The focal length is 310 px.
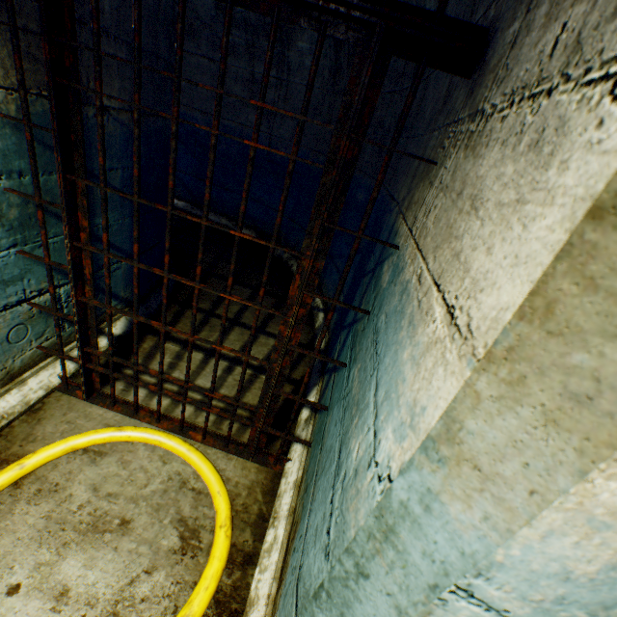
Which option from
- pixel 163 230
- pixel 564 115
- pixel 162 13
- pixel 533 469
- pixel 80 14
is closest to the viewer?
pixel 533 469

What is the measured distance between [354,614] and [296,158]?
125 centimetres

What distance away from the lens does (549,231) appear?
1.17 ft

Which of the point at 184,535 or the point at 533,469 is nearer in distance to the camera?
the point at 533,469

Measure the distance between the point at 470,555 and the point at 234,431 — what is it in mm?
1842

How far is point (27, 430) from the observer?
1.70 meters

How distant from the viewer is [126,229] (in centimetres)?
222

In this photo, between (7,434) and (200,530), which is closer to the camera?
(200,530)

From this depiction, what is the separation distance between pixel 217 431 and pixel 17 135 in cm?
182

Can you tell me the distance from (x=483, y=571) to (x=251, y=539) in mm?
1467

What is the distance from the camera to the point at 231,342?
9.19 feet

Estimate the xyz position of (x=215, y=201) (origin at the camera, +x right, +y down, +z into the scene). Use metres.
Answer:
(-1.60, -1.83, 5.31)

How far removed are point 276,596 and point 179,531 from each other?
0.57 m

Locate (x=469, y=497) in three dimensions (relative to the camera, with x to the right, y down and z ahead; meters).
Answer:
(0.21, 0.25, 0.41)

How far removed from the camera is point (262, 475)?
185 cm

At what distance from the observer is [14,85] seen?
50.3 inches

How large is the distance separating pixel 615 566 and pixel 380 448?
35 cm

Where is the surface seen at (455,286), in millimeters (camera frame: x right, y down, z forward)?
(258, -38, 541)

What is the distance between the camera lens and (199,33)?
4.27 metres

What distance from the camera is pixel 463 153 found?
767 millimetres

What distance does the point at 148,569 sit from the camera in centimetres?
136

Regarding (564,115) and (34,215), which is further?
(34,215)

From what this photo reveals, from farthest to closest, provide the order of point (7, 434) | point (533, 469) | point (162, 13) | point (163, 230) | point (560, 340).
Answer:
point (163, 230) > point (162, 13) > point (7, 434) > point (533, 469) > point (560, 340)
